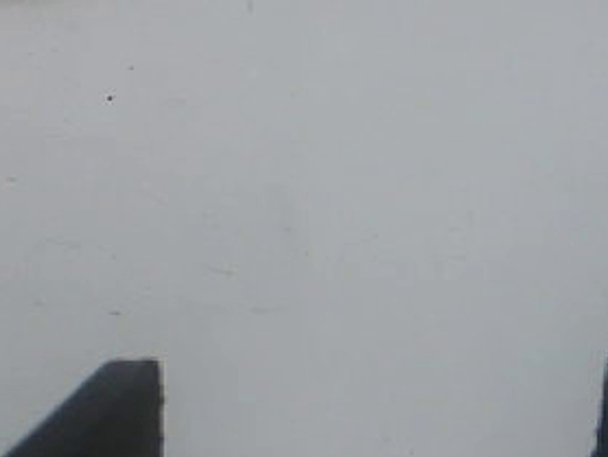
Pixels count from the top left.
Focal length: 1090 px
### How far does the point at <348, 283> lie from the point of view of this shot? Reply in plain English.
Along the camera's viewing axis, the point at <348, 283> is 42.7 centimeters out.

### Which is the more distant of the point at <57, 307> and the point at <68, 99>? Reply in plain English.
Comparing how far the point at <57, 307> and the point at <68, 99> are from the camera, the farther is the point at <68, 99>.

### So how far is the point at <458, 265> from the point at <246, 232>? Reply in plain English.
The straight-line distance between the point at <458, 265> and the point at <246, 232> is 8.6 centimeters.

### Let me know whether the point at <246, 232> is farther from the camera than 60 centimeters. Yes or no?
no

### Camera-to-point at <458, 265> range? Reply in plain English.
The point at <458, 265> appears at a camera distance of 43.0 centimeters.

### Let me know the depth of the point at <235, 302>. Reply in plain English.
The z-distance from the camera to the point at <235, 302> is 42.3 centimeters.

